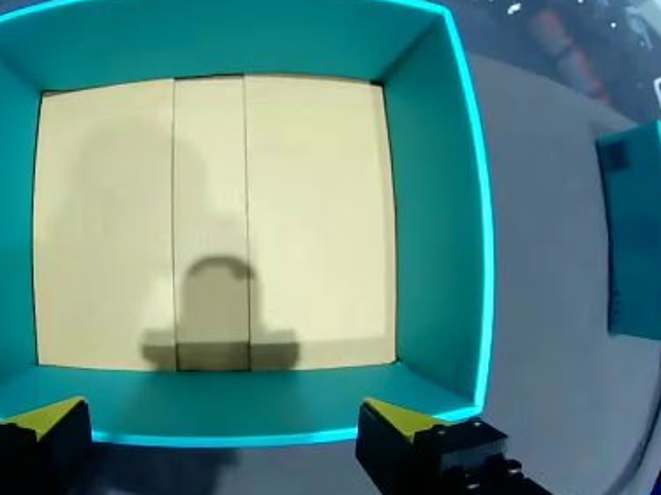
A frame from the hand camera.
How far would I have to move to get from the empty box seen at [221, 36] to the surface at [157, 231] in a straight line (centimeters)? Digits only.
18.0
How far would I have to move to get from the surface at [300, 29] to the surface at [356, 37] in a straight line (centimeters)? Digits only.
4.9
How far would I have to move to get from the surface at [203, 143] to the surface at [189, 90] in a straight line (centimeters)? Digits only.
5.8
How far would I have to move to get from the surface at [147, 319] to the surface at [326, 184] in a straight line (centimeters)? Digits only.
20.7
